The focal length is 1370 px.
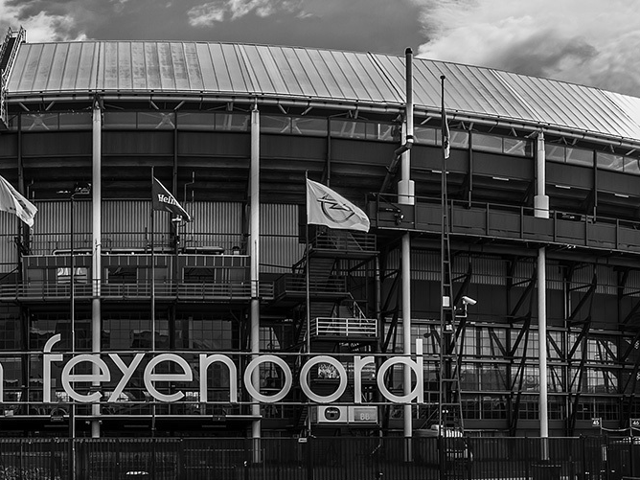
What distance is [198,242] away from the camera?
6262 centimetres

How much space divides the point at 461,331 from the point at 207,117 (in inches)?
582

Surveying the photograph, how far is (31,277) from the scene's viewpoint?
6025 centimetres

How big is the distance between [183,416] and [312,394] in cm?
576

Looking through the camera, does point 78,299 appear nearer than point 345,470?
No

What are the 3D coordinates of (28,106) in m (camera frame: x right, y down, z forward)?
(-13.12, -6.00, 60.84)

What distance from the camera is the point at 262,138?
2432 inches

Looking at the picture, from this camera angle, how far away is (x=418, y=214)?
2440 inches

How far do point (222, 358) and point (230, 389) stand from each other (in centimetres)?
269

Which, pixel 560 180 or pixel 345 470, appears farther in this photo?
pixel 560 180

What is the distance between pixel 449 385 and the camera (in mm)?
64927

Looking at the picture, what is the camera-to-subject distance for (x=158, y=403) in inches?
2349

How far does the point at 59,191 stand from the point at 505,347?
2268 cm

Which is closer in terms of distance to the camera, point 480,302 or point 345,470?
point 345,470

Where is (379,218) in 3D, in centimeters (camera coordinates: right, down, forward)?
(254, -94, 6099)

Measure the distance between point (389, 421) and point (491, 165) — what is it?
13.3 metres

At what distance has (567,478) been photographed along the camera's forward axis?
41215mm

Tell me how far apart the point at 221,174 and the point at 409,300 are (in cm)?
1009

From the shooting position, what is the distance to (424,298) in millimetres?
65882

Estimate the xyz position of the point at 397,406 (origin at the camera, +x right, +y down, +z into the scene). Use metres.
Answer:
(3.18, 7.07, 59.86)

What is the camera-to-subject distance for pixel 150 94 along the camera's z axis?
198 ft
